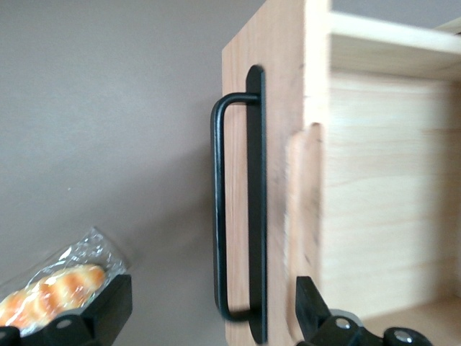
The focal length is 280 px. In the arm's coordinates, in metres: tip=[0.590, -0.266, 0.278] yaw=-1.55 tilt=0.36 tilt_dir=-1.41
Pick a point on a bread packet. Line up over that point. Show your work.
Bread packet: at (50, 285)
Going straight down, the gripper lands at: (160, 192)
Gap right in the image ~ -0.147 m
Gap up in the image ~ -0.112 m
Image right, in the arm's axes = (cos(yaw), sin(yaw)) = (cos(-1.55), sin(-1.55)) = (0.021, -1.000)
Image up, in the arm's axes = (-sin(yaw), cos(yaw)) = (1.000, 0.021)
Move = gap right * image right + gap up * image up = -0.147 * (0.021, -1.000) + (-0.112) * (1.000, 0.021) = (-0.115, 0.145) m
Goal = tip + move = (0.590, -0.266) + (-0.115, 0.145) = (0.475, -0.121) m
Distance to move = sqrt((-0.115)**2 + 0.145**2) = 0.185 m
Lined up already (within 0.02 m)? 0.185 >= 0.02, so no
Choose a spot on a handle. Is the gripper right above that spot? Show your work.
Handle: at (218, 216)
Going straight down, the gripper lands at: (160, 192)
Gap right in the image ~ 0.011 m
Gap up in the image ~ 0.024 m, ignoring height (the point only appears below the landing spot because of the viewpoint)
Image right, in the arm's axes = (cos(yaw), sin(yaw)) = (cos(-1.55), sin(-1.55)) = (0.021, -1.000)
Image up, in the arm's axes = (-sin(yaw), cos(yaw)) = (1.000, 0.021)
Move = gap right * image right + gap up * image up = 0.011 * (0.021, -1.000) + 0.024 * (1.000, 0.021) = (0.024, -0.010) m
Goal = tip + move = (0.590, -0.266) + (0.024, -0.010) = (0.614, -0.276) m
Distance to move = sqrt(0.024**2 + (-0.010)**2) = 0.026 m
Lined up (within 0.02 m)? 0.026 >= 0.02, so no
